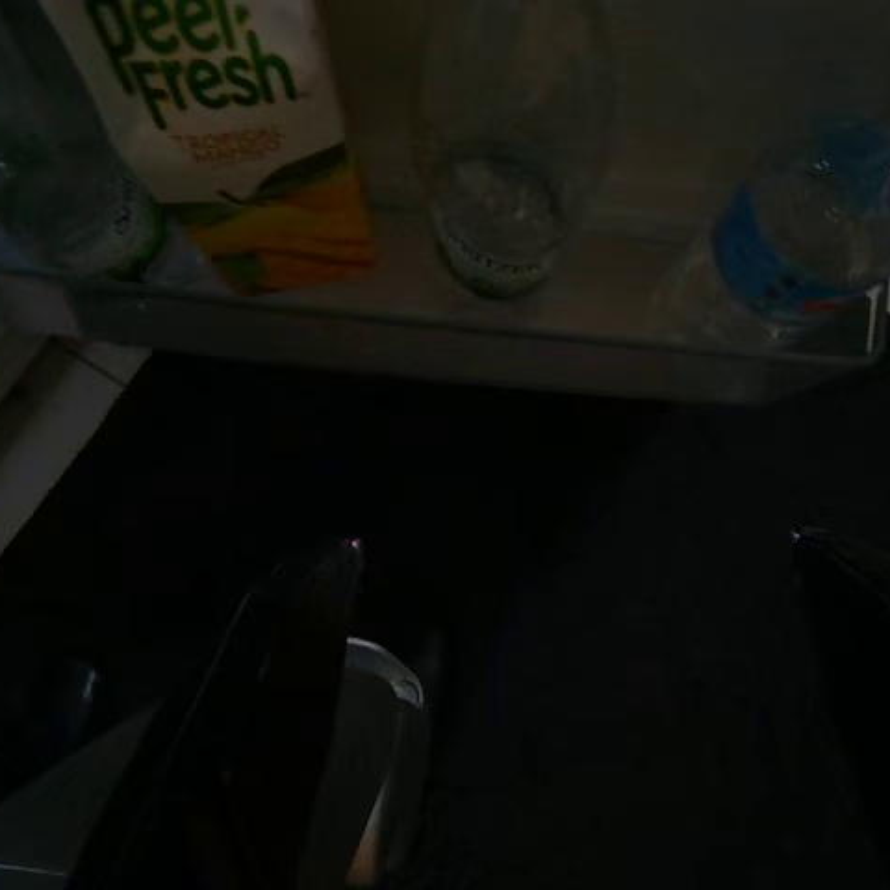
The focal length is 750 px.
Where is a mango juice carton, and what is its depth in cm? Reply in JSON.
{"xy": [214, 91], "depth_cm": 19.9}
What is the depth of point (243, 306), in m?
0.269
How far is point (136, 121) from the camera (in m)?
0.205
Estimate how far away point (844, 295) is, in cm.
23.5
